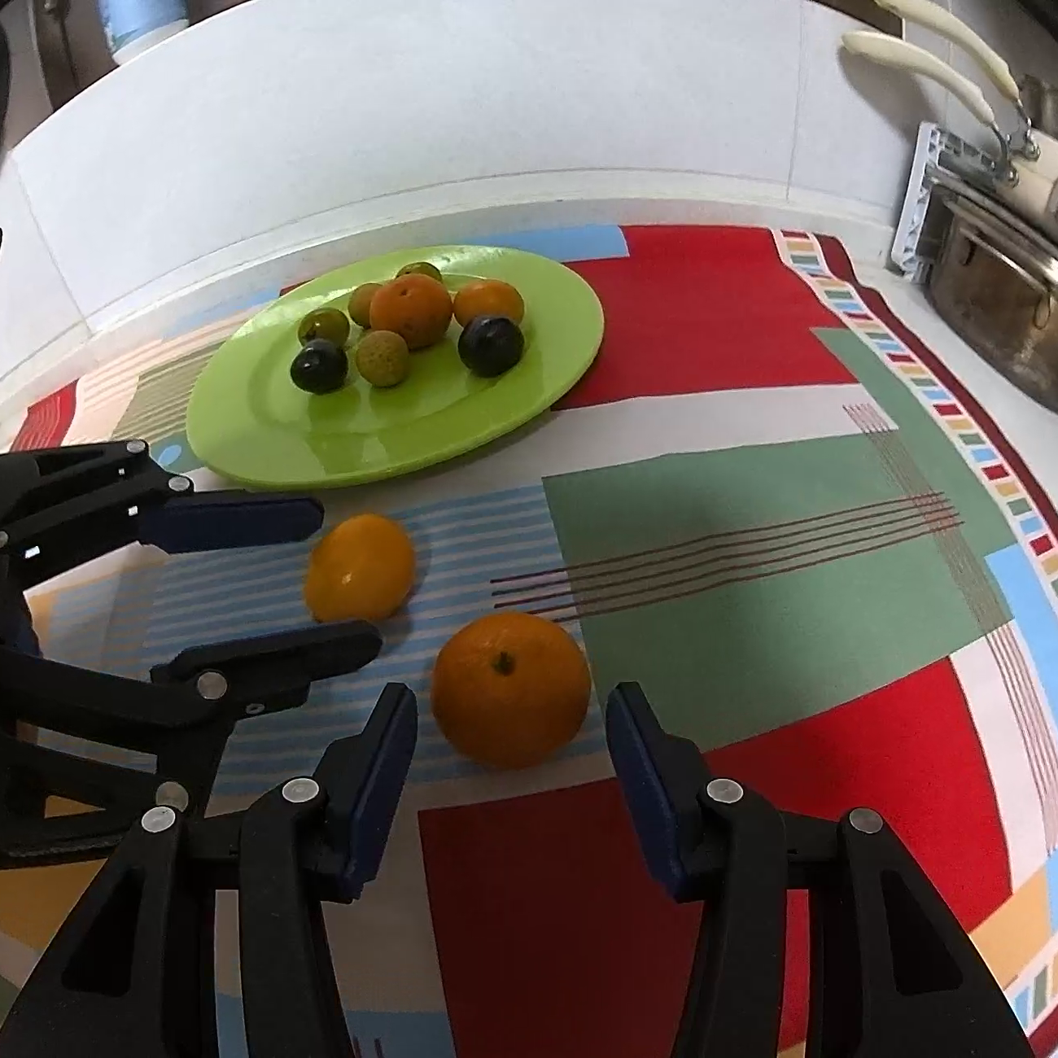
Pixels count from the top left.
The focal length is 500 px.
1. I'd like to know the width of the bigger orange at pixel (510,677). Use m.
about 0.039 m
2. Which sits further from the lens, the bigger orange at pixel (510,677) or the smaller orange at pixel (361,570)?
the smaller orange
3. What's the distance to the green plate from the camera position? Use m.
about 0.206 m
